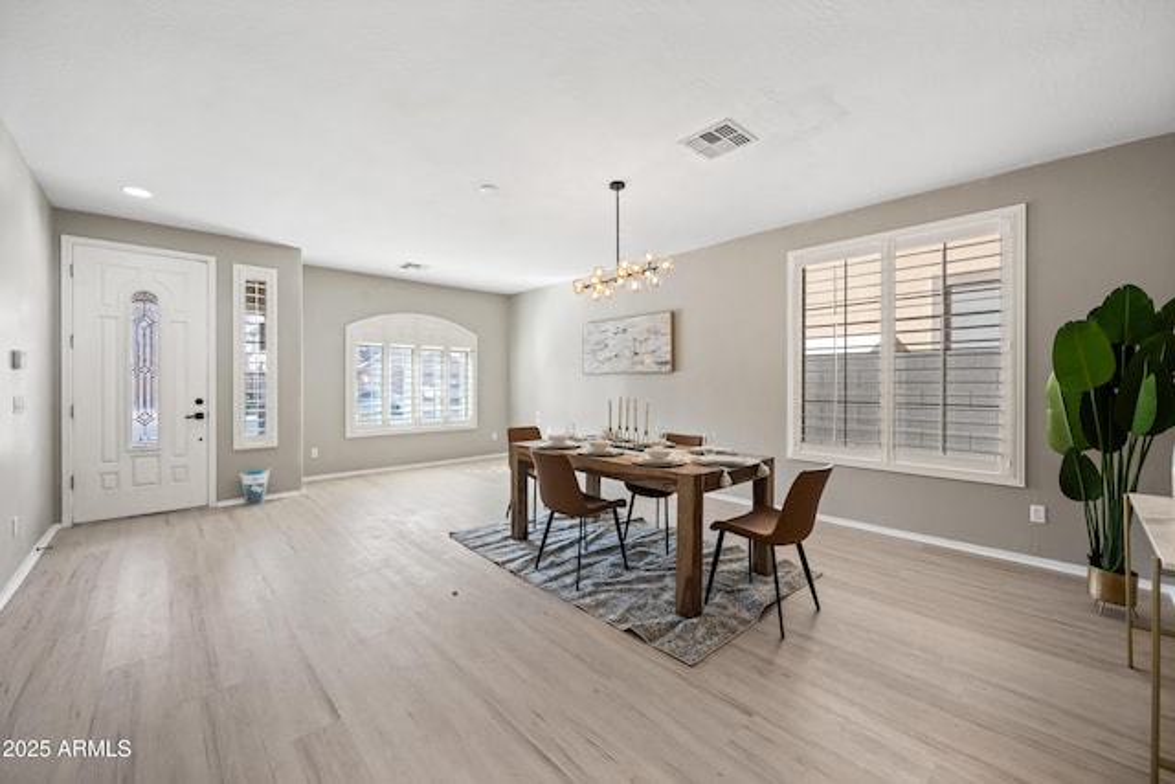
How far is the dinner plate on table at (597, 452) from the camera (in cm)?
327.3
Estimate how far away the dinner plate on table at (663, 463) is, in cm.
294.0
